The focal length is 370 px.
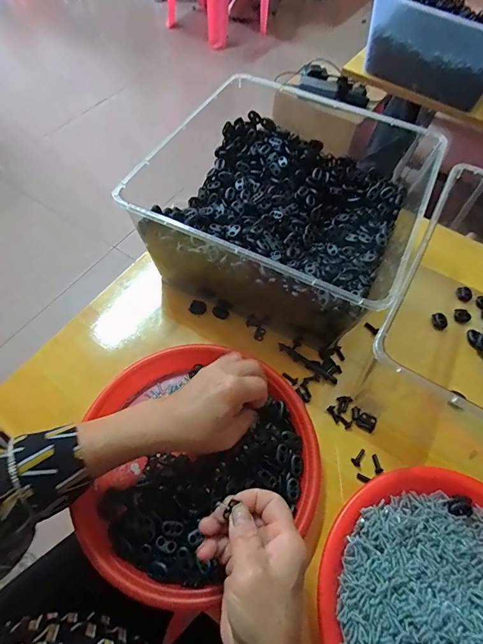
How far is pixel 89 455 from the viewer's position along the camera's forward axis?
0.296 m

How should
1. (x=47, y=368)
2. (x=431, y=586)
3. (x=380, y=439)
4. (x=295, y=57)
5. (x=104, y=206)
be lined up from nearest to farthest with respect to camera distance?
(x=431, y=586)
(x=380, y=439)
(x=47, y=368)
(x=104, y=206)
(x=295, y=57)

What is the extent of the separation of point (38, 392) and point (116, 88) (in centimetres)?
173.8

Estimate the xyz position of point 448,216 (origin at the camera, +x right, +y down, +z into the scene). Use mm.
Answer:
(726, -369, 1308)

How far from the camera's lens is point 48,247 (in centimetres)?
142.0

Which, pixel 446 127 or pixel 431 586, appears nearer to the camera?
pixel 431 586

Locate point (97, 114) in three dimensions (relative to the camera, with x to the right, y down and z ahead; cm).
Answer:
(-64.4, -92.6, 166.7)

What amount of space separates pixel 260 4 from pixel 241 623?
273.1cm

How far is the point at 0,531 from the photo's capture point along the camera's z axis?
0.280 metres

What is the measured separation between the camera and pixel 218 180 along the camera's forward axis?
1.755 ft

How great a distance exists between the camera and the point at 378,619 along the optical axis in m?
0.315

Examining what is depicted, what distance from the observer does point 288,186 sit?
1.733 ft

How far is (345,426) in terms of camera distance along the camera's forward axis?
1.364 feet

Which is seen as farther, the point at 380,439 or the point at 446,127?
the point at 446,127

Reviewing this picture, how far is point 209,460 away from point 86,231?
1.311 metres

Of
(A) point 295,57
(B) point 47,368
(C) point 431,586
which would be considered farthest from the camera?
(A) point 295,57

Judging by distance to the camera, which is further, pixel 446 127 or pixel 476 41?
pixel 446 127

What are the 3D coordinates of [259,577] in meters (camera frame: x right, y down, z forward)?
(0.012, 0.171, 0.251)

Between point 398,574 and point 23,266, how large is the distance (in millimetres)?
1500

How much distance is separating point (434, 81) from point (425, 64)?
4.2 cm

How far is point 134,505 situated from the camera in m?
0.359

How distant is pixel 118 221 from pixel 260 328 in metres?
1.228

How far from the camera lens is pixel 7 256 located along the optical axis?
1.369m
